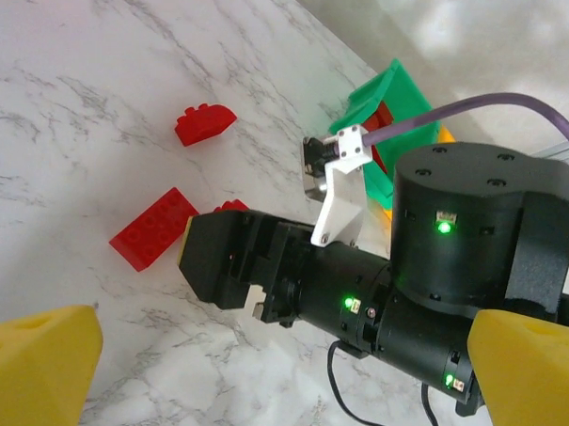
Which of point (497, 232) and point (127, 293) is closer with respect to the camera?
point (497, 232)

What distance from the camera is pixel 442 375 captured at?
0.172 m

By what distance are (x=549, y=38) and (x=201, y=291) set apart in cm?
66.9

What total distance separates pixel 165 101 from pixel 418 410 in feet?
1.453

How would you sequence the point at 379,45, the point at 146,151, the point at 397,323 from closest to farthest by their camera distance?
the point at 397,323
the point at 146,151
the point at 379,45

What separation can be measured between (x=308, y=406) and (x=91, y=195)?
0.261 meters

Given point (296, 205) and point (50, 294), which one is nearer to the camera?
point (50, 294)

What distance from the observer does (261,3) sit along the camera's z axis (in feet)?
1.590

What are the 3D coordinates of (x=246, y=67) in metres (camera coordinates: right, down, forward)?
(-0.044, -0.169, 0.426)

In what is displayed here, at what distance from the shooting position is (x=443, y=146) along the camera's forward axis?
0.560 feet

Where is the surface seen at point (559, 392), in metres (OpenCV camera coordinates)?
(0.053, 0.034, 0.070)

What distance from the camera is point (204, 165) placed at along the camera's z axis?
13.54 inches

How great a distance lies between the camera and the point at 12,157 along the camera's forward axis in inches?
9.61

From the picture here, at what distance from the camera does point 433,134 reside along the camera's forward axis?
0.522 meters

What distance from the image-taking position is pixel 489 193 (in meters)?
0.133

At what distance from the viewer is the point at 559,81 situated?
0.646m

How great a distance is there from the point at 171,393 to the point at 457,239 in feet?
0.739

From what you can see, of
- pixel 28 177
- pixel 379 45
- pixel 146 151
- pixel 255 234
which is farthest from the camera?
pixel 379 45

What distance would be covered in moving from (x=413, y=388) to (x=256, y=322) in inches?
9.48

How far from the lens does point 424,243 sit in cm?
15.1

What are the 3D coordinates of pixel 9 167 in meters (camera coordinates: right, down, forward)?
(-0.183, -0.030, 0.241)

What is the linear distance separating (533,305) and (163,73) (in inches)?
13.32

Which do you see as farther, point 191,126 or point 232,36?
point 232,36
